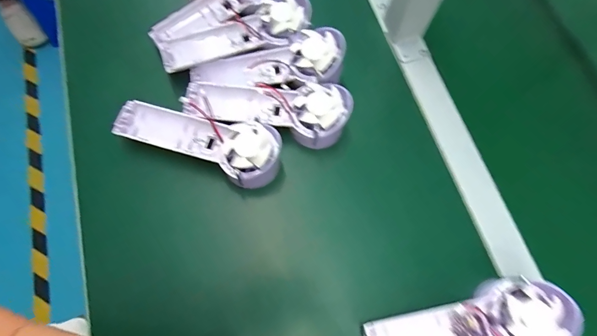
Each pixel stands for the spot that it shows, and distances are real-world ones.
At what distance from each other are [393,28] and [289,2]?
13.6cm

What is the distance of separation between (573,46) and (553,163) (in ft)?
0.513

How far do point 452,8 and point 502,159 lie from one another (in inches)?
8.84

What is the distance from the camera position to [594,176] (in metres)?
0.444

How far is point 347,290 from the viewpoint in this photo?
0.523 m

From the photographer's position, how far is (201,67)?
392 mm

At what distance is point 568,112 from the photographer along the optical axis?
17.97 inches

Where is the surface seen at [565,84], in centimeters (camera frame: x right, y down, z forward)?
(35.7, -11.2, 45.6)

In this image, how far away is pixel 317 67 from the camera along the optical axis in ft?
1.200

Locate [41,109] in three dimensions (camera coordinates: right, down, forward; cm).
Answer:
(-97.6, -22.3, 127.5)

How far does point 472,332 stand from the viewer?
0.299 meters

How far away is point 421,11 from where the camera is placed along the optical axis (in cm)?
39.8

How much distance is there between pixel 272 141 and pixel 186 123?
0.099 m

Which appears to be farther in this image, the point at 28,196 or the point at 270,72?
the point at 28,196

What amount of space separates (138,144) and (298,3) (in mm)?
240

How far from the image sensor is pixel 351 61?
1.530 feet

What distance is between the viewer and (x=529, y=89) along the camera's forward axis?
0.469 metres

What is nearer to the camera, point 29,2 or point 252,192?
point 252,192

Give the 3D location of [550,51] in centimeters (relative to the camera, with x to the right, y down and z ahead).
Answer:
(33.8, -15.7, 45.8)

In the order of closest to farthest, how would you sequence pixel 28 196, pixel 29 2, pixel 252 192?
pixel 252 192 → pixel 28 196 → pixel 29 2

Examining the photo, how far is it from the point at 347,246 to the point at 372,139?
17.1 centimetres

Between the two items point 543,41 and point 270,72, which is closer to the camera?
point 270,72

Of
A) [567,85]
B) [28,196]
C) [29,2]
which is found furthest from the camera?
[29,2]
